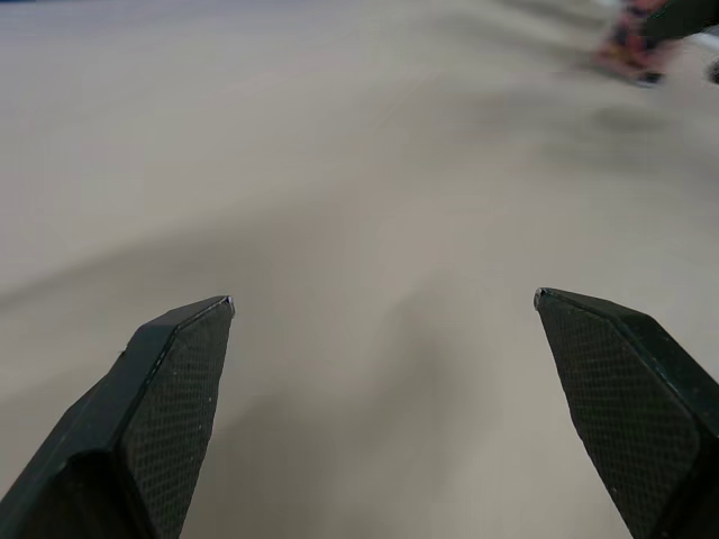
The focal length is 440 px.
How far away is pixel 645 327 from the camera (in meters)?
0.071

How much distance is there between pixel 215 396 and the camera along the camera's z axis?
0.090 meters

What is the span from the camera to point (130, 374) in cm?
6.4

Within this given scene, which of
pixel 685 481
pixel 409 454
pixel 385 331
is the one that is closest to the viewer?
pixel 685 481

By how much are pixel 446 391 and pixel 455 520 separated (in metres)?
0.040

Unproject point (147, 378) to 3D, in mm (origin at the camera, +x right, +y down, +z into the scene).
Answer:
(-31, 16, 63)

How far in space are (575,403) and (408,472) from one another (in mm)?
54

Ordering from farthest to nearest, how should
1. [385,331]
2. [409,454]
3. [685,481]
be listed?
[385,331]
[409,454]
[685,481]

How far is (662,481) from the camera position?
62 mm

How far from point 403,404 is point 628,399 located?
0.078 metres

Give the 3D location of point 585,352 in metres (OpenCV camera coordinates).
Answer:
(0.042, 0.016, 0.082)

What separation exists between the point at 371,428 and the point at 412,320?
0.153ft

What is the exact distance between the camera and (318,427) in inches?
4.80

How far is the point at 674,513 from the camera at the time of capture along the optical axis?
6.0 centimetres

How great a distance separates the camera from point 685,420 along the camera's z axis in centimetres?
5.8

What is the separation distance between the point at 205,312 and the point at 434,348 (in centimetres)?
9.1

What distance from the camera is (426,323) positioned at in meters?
0.162

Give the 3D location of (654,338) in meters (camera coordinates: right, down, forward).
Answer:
(0.046, 0.011, 0.069)

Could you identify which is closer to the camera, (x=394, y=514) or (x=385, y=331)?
(x=394, y=514)

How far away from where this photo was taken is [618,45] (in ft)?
1.367

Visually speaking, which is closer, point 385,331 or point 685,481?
point 685,481

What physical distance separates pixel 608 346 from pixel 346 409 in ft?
0.260

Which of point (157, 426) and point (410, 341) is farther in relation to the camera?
point (410, 341)
